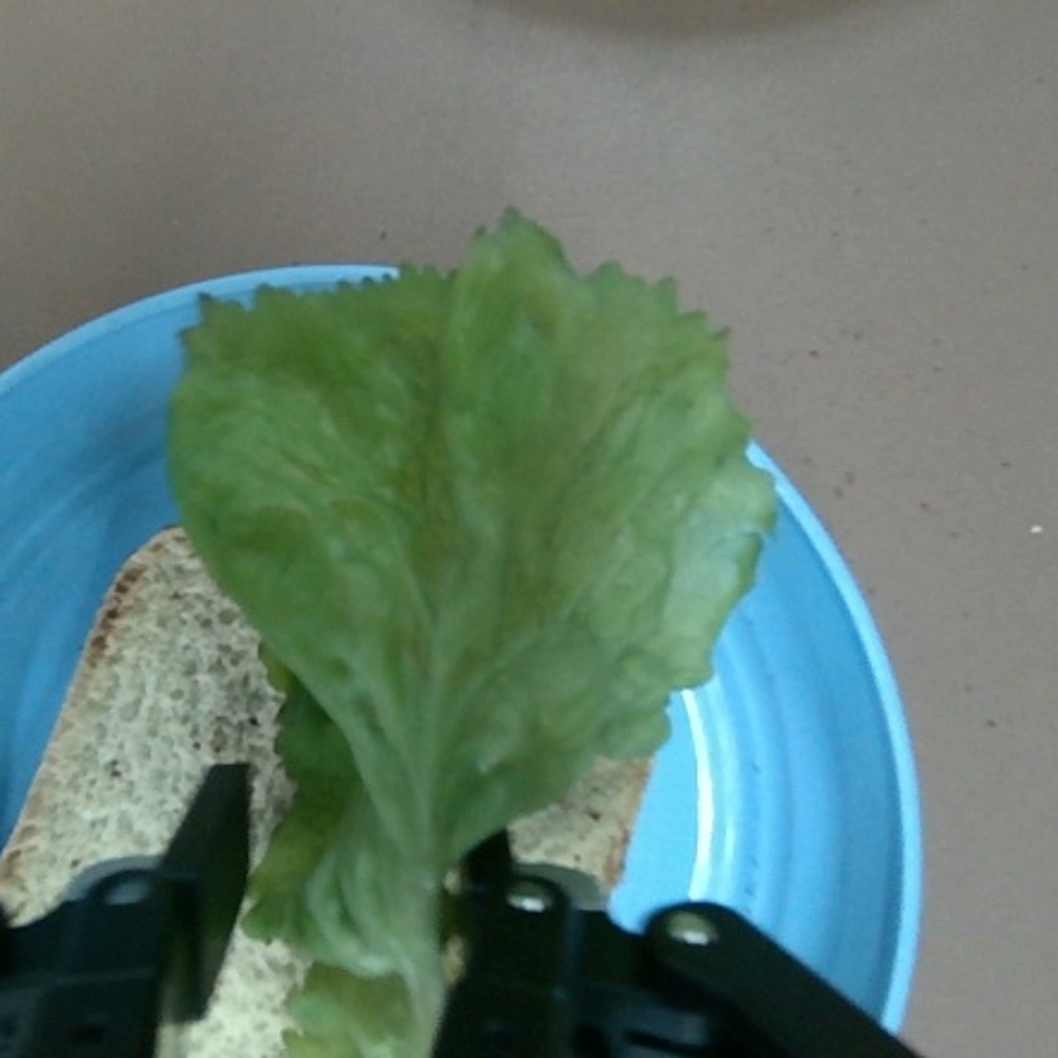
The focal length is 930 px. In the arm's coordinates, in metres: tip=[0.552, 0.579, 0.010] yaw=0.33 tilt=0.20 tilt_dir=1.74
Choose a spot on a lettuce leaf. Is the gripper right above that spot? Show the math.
Lettuce leaf: at (471, 490)
Going straight down, the gripper lands at: (355, 825)
Error right in the image ≈ 0.017 m
Error up in the image ≈ 0.056 m
Image right, in the arm's axes = (cos(yaw), sin(yaw)) = (cos(0.33), sin(0.33)) = (0.946, 0.324)
Image up, in the arm's axes = (-sin(yaw), cos(yaw)) = (-0.324, 0.946)
Move = error right × image right + error up × image up = 0.017 × (0.946, 0.324) + 0.056 × (-0.324, 0.946) = (-0.002, 0.058) m
Goal = tip + move = (0.552, 0.579) + (-0.002, 0.058) = (0.550, 0.637) m
Distance to move = √((-0.002)² + 0.058²) = 0.058 m
Lined up (within 0.02 m)? 0.058 ≥ 0.02, so no
